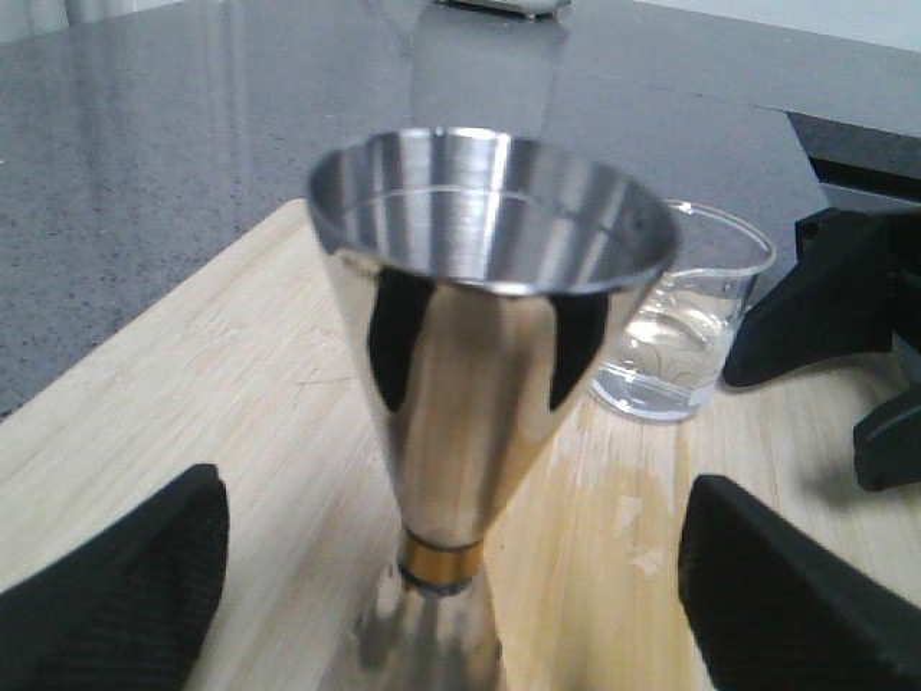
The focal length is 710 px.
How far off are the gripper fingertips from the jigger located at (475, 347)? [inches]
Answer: 2.0
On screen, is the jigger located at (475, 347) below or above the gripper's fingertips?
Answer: above
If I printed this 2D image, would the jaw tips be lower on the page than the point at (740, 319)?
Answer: yes
